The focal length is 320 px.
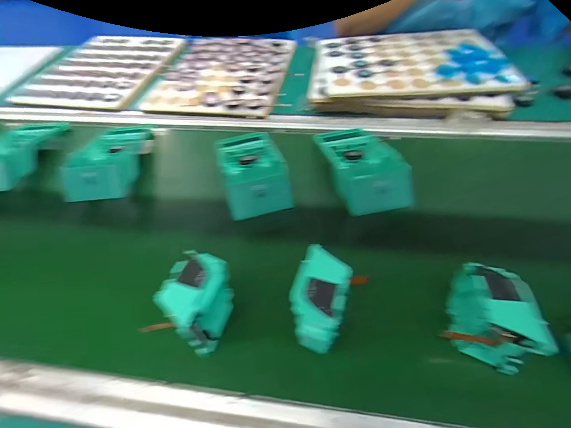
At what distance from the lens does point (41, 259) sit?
19.10 inches

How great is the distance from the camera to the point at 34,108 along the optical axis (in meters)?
0.622

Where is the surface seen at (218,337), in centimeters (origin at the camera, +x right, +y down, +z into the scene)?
(-6.9, 12.6, 32.1)

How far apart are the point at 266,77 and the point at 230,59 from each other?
0.122m

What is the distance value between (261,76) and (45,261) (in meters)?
0.500

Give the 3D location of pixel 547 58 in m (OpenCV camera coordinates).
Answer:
(0.522, -0.309, 0.628)

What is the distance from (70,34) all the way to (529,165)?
1571mm

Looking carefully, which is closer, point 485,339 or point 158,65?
point 485,339

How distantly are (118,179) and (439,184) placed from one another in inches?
28.62

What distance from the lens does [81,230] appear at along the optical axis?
514 mm

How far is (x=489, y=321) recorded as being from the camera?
0.251 meters

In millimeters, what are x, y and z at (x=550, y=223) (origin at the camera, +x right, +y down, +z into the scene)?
(639, 23, 761)

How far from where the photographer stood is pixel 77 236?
0.511 m

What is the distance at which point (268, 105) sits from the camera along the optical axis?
1.841 feet

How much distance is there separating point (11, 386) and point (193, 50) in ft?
2.284

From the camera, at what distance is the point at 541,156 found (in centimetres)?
73.1

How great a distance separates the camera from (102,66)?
71.5 centimetres

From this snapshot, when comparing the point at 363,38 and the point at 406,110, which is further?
the point at 363,38

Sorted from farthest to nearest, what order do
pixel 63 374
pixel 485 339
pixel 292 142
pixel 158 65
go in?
pixel 158 65, pixel 292 142, pixel 63 374, pixel 485 339

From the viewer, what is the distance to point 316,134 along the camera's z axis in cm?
51.2

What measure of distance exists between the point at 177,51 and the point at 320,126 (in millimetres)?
442

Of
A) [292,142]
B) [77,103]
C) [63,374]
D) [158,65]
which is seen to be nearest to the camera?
[63,374]

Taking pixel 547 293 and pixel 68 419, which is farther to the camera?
pixel 547 293
